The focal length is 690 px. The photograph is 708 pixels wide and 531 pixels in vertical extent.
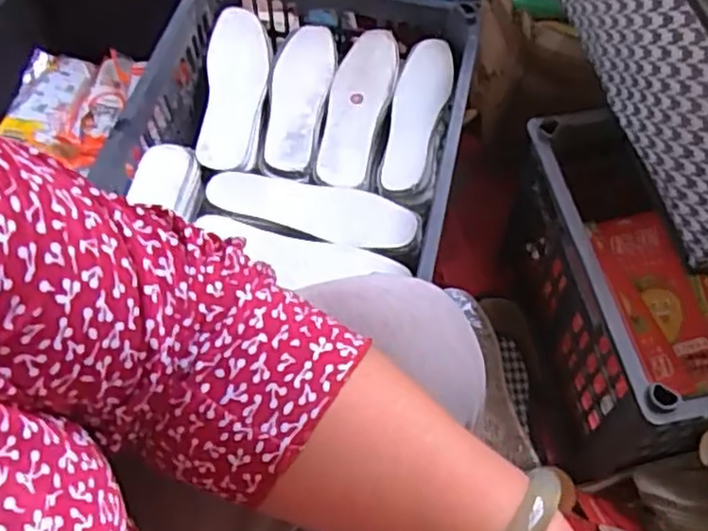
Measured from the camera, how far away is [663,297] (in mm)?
853

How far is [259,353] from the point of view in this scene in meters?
0.314

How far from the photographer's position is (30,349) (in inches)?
9.88

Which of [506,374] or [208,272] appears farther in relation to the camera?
[506,374]

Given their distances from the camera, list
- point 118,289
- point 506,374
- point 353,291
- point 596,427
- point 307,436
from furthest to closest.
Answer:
point 506,374, point 596,427, point 353,291, point 307,436, point 118,289

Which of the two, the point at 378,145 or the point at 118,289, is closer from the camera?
the point at 118,289

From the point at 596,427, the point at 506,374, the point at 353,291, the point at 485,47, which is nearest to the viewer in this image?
the point at 353,291

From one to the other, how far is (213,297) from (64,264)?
0.247ft

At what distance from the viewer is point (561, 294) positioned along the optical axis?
78.9cm

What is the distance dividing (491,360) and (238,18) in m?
0.531

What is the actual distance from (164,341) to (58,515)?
0.077m

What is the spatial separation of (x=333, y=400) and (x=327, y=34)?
66.6 centimetres

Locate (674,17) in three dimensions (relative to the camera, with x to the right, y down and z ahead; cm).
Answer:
(27.3, -21.1, 57.7)

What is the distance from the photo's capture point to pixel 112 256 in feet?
0.916

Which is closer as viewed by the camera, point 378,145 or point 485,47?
point 378,145

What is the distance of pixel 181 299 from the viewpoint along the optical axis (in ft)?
1.010

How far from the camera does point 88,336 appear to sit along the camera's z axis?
0.266 meters

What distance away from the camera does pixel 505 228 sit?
909 mm

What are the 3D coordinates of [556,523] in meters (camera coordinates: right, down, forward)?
(0.085, 0.109, 0.289)

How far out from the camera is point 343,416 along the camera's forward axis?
0.989 ft

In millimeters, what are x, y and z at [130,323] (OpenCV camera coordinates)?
(-89, 23, 282)

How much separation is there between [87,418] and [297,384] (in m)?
0.088

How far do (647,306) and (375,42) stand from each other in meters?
0.476
